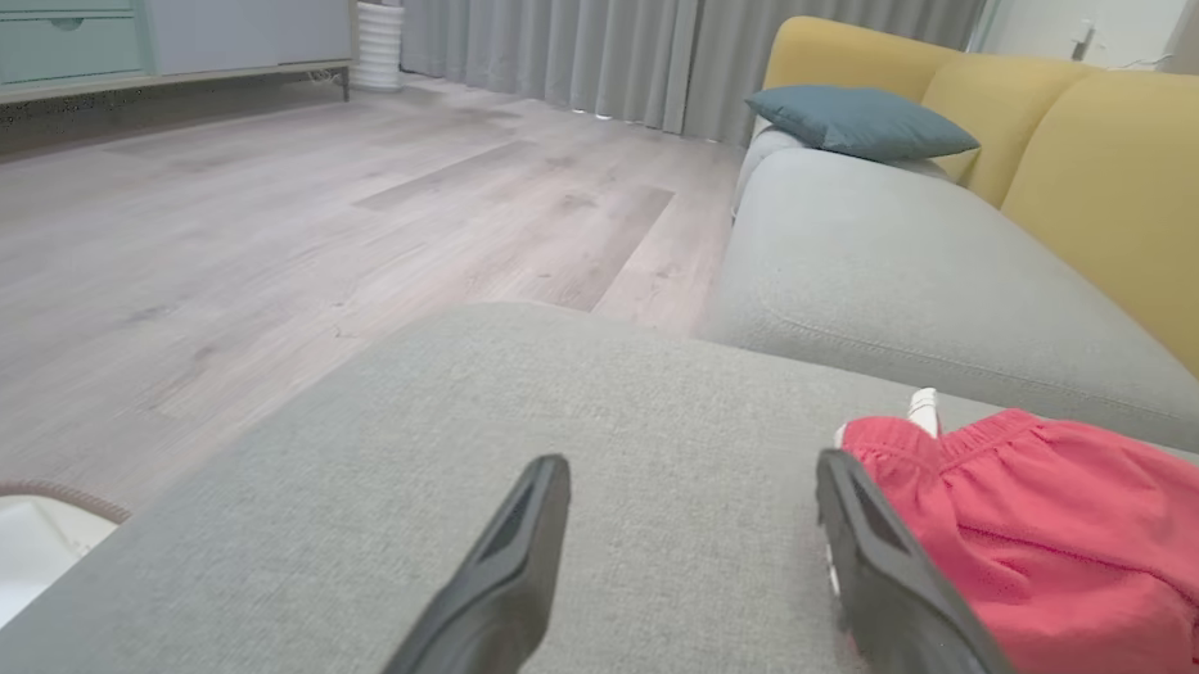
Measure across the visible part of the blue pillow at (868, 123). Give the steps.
True span ≈ 63.2 cm
Edge pixels: (751, 97), (977, 148)
Apparent span = √((977 − 751)² + (148 − 97)²) = 232 px
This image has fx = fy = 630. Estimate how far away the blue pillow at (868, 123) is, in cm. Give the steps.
Depth = focal length × true span / apparent span = 630 × 63.2 / 232 = 171.6 cm
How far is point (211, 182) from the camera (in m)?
1.547
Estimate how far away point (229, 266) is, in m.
1.198
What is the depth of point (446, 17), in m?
3.355
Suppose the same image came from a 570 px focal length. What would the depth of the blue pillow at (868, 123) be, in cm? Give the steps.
Depth = focal length × true span / apparent span = 570 × 63.2 / 232 = 155.3 cm
